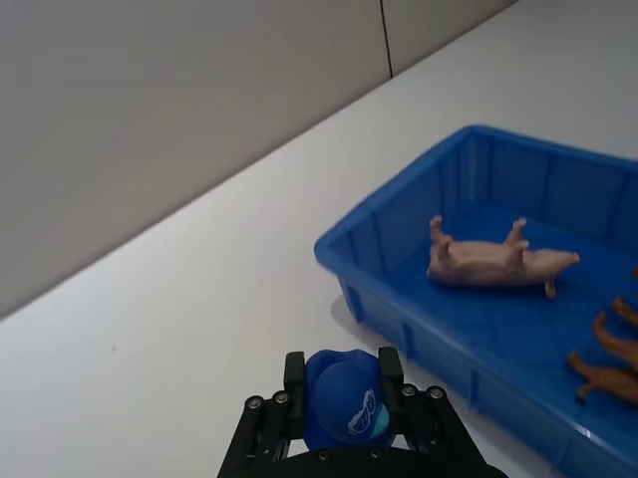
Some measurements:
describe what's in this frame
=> A black gripper holds a round blue object over a white surface, next to a blue plastic bin with a pink toy pig on its side and some brown toy figures in it.
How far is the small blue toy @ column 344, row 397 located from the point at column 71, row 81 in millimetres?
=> 377 millimeters
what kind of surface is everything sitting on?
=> a plain white tabletop
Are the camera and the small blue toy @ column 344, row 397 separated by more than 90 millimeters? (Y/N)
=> Y
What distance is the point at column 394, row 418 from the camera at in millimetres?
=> 146 millimeters
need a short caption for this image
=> Gripper holding blue object beside bin of toy animals
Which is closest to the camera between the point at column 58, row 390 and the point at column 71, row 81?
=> the point at column 58, row 390
